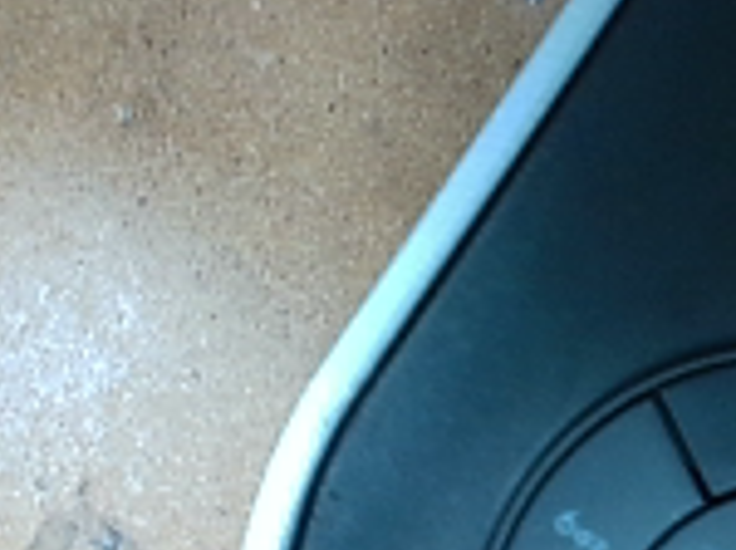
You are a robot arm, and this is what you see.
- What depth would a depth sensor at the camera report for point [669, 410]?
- 15.6 cm.
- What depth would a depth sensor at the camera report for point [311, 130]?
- 47.8 cm.
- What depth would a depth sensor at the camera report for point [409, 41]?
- 47.5 cm.
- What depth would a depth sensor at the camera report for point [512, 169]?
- 16.1 cm.
